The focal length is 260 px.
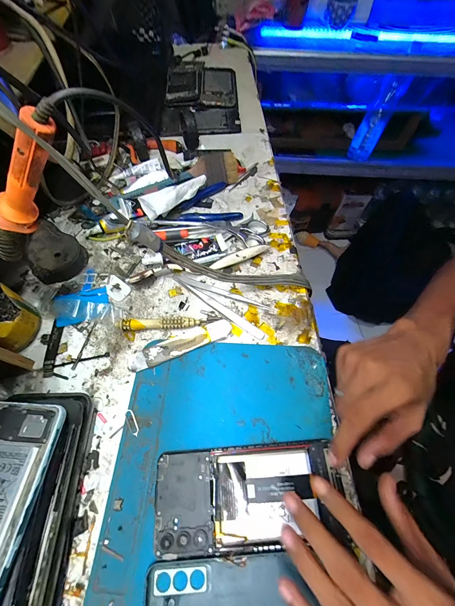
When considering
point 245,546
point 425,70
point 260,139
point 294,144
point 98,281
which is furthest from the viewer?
point 294,144

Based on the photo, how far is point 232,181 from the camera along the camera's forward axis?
415 mm

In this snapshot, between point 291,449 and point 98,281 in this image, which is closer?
point 291,449

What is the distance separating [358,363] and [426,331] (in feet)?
0.305

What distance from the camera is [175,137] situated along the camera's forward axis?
47.6 cm

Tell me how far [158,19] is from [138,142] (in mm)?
1098

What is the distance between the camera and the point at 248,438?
246mm

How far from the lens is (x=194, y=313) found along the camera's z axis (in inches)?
12.15

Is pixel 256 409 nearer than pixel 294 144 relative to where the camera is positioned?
Yes

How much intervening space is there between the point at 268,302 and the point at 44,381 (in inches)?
10.21

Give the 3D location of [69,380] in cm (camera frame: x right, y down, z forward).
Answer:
(-16.7, 8.2, 27.5)

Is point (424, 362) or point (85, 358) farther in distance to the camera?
point (85, 358)

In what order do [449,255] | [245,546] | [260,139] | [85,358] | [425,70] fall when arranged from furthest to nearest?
[449,255], [425,70], [260,139], [85,358], [245,546]

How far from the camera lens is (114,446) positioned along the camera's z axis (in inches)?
9.69

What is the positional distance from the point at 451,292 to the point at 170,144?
48.1 centimetres

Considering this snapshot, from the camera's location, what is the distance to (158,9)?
103.4cm

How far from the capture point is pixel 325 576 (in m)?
0.161

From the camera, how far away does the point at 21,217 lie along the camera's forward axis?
221mm

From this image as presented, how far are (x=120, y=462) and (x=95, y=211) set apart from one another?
0.341m

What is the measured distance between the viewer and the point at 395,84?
812 mm

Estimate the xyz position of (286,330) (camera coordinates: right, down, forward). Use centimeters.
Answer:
(6.7, 3.2, 29.7)

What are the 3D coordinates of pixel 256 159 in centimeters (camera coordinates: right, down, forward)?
(5.0, -25.0, 45.1)

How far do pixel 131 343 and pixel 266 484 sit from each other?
0.193m
